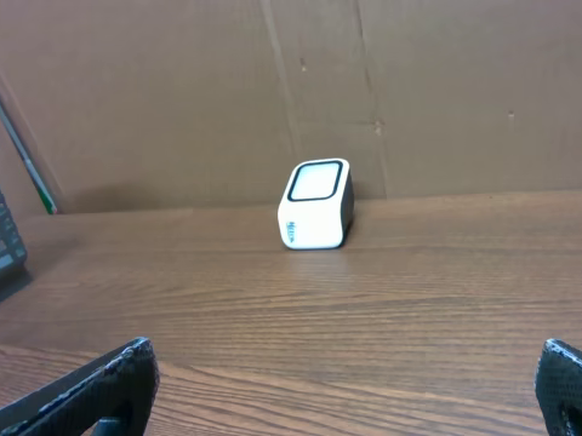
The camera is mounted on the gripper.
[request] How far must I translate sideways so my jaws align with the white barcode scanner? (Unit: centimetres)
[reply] Close to 3.9 cm left.
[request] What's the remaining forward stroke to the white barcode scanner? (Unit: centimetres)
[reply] It's 41.3 cm.
